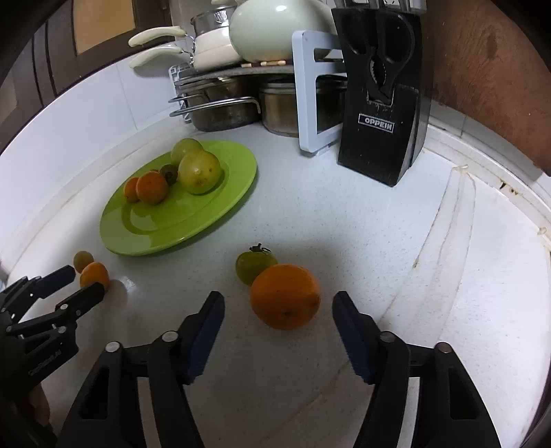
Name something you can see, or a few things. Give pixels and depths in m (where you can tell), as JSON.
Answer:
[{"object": "ridged drainboard", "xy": [482, 276]}, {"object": "green tomato", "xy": [253, 267], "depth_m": 0.141}]

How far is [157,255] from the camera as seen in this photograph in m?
0.185

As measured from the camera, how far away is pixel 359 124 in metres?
0.202

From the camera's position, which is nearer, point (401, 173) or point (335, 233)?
point (335, 233)

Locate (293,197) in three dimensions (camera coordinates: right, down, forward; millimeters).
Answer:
(16, -41, 221)

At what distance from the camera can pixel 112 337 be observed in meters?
0.128

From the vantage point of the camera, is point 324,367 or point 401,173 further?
point 401,173

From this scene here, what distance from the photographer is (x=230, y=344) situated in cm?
12.8

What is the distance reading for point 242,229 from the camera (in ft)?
0.647

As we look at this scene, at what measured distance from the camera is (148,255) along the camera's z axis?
0.186m

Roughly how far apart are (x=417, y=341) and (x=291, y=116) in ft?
1.080

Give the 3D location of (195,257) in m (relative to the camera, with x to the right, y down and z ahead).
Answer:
(-0.075, 0.019, 0.180)

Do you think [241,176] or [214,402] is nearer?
[214,402]

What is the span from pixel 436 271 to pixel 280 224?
151mm

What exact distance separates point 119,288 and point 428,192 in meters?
0.363

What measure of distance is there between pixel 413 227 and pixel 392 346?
15.5 cm

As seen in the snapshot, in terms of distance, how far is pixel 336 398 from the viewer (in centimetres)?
9.8

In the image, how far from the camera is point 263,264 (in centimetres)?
14.0
